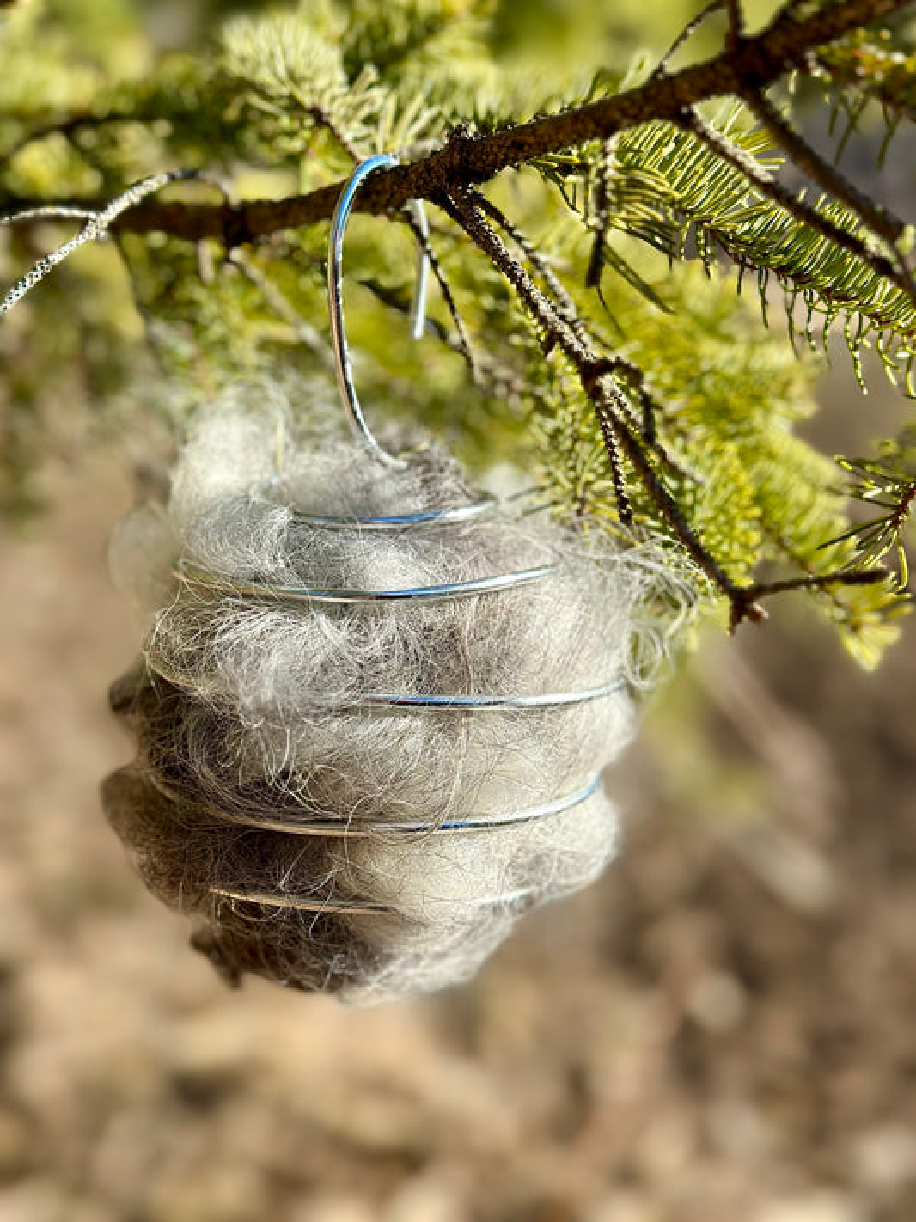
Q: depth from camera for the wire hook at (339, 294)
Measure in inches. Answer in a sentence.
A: The distance from the camera to the wire hook at (339, 294) is 12.7 in.
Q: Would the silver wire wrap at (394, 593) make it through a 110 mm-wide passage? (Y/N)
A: Y
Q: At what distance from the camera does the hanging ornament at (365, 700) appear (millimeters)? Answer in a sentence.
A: The z-distance from the camera to the hanging ornament at (365, 700) is 305 mm.
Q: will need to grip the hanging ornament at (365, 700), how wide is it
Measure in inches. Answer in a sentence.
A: The hanging ornament at (365, 700) is approximately 3.8 in in width.
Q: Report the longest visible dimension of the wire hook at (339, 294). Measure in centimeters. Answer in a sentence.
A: Tip to tip, the wire hook at (339, 294) measures about 5.7 cm.
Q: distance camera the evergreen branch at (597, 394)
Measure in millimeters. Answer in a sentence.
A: Measured from the camera, the evergreen branch at (597, 394) is 281 mm away.
